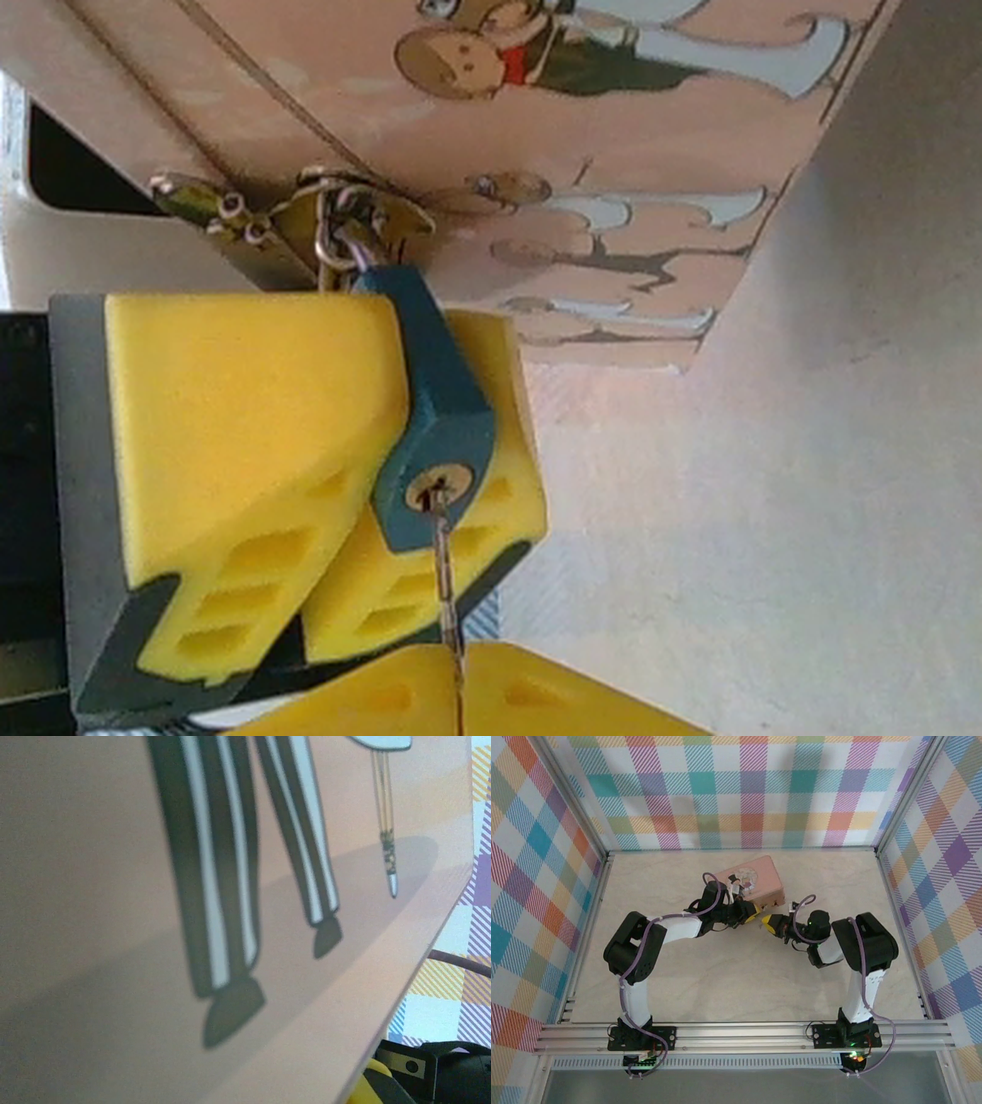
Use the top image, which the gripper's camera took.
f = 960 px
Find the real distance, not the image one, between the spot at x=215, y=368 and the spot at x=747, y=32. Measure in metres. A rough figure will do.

0.06 metres

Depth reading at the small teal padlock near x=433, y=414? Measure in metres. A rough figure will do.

0.10 metres

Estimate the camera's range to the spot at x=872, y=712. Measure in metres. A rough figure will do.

0.21 metres

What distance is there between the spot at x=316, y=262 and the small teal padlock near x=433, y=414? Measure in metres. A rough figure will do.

0.04 metres

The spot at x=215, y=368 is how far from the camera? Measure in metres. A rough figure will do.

0.10 metres

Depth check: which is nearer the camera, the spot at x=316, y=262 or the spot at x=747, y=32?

the spot at x=747, y=32

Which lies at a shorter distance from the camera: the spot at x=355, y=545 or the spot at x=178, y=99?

the spot at x=178, y=99

